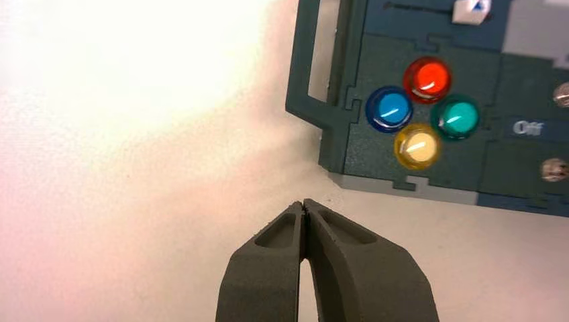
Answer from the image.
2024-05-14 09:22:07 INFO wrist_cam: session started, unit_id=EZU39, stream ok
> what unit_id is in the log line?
EZU39
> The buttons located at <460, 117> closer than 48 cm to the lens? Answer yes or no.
Yes.
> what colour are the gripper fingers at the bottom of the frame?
They're dark grey, close to black.
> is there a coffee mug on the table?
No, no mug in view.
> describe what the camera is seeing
A gripper points at a pale surface, with a dark panel at the upper right that has a handle-like frame and a cluster of coloured round buttons.
